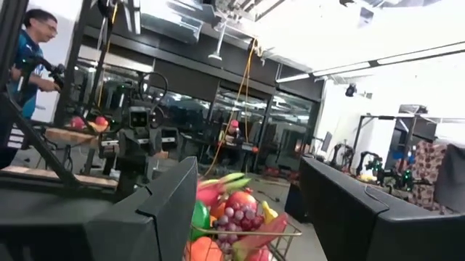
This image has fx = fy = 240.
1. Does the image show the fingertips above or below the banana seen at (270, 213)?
Above.
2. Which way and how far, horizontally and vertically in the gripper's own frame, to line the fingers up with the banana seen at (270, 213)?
Right 65 millimeters and down 258 millimeters.
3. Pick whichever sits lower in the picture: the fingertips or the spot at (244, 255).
The spot at (244, 255).
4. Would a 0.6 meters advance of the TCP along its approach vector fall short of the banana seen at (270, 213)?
No.
